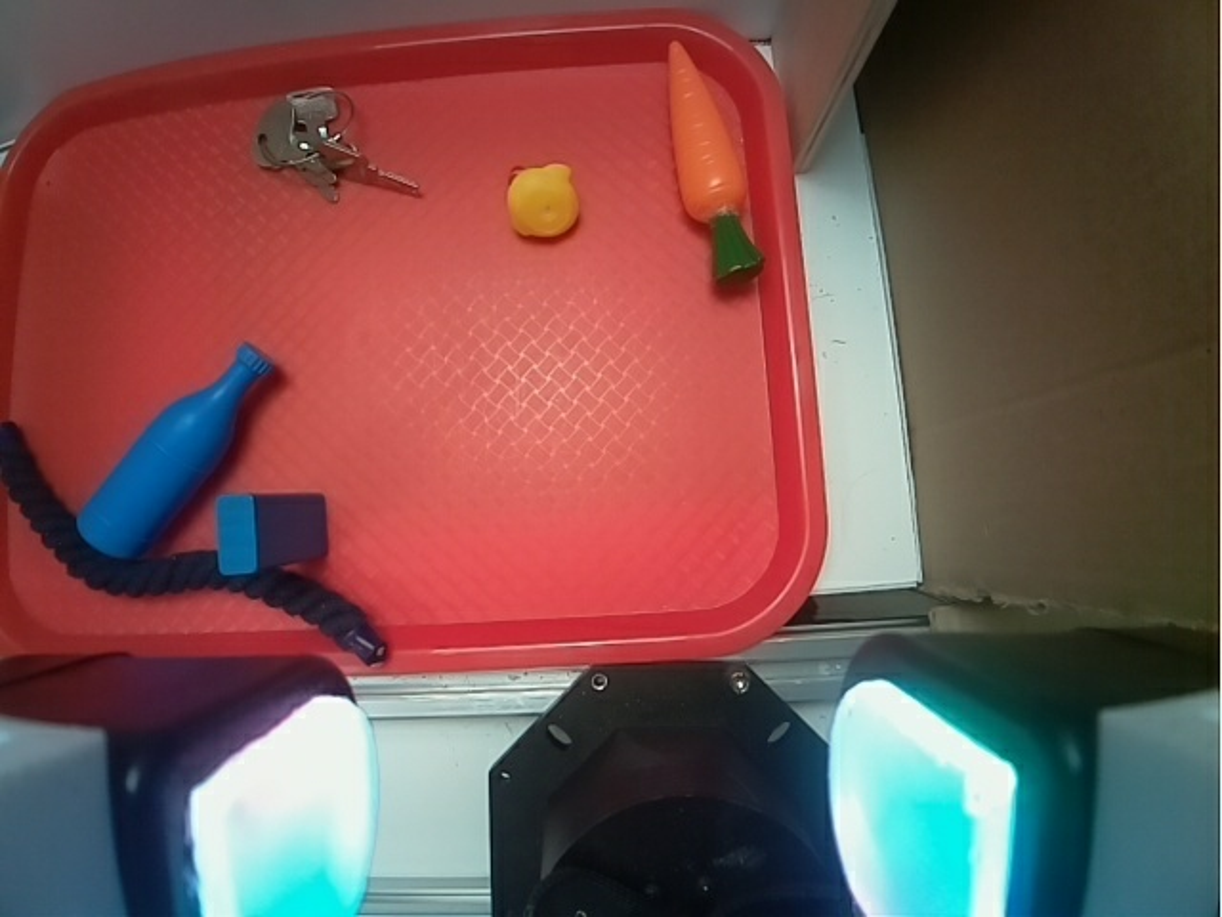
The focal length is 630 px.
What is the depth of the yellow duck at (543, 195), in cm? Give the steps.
True span ≈ 3.2 cm
Edge pixels: (543, 165), (543, 237)
Span in the image = 237 − 165 = 72 px
Depth = focal length × true span / span in the image = 630 × 3.2 / 72 = 28.0 cm
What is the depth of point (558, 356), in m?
0.294
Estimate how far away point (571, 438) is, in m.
0.291
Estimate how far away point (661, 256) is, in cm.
29.7
